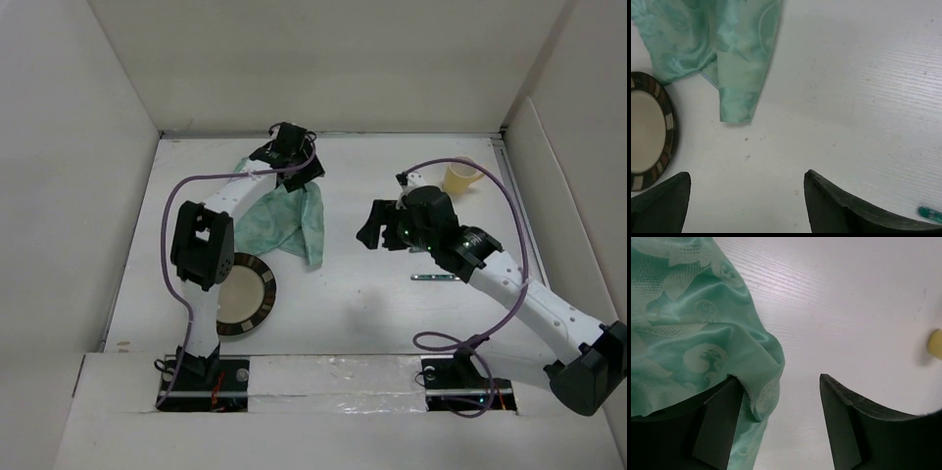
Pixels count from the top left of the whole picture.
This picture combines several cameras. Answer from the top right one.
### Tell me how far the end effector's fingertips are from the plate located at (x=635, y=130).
39.6 cm

